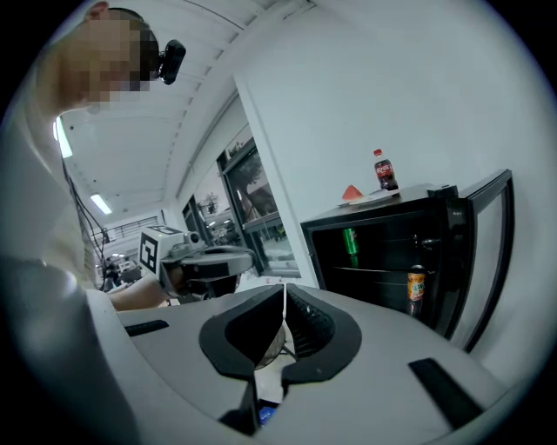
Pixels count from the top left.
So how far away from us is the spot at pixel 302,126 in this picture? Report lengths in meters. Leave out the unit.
0.654
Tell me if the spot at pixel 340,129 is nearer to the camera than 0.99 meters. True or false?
true
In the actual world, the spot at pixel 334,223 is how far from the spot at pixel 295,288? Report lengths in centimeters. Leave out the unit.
25.9
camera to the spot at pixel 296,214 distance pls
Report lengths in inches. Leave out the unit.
33.2
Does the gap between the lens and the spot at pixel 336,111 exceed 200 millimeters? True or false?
true
